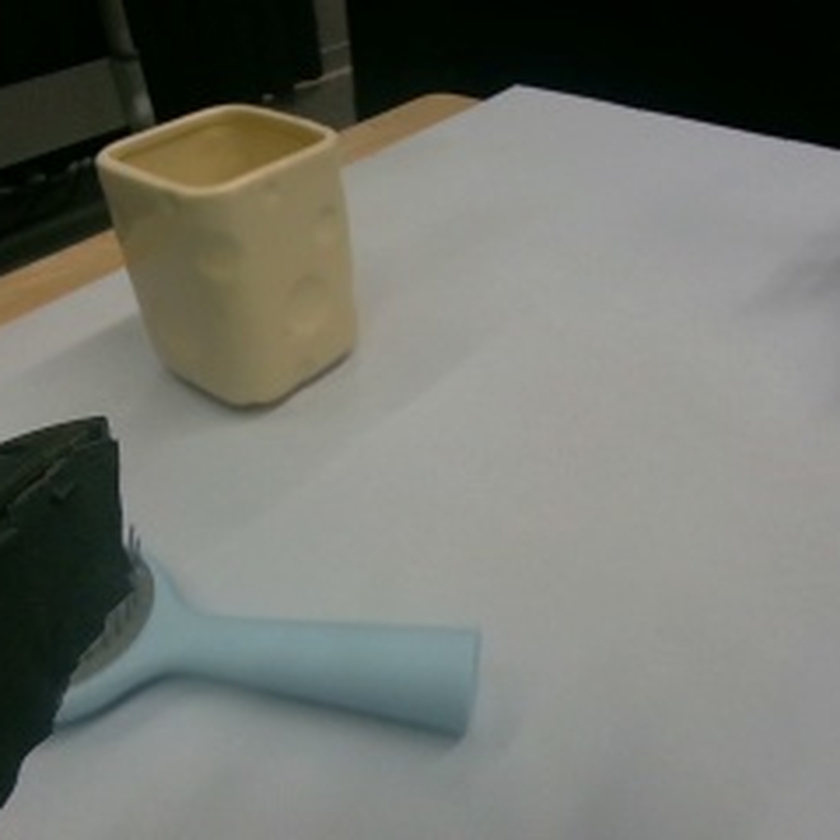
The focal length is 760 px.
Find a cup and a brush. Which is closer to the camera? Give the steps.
Cup: at (215, 309), depth: about 31.8 cm
Brush: at (390, 673), depth: about 22.9 cm
Compare the depths: 22.9 < 31.8
Answer: brush
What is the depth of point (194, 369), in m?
0.36
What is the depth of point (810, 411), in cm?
34.3
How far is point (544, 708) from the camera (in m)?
0.24
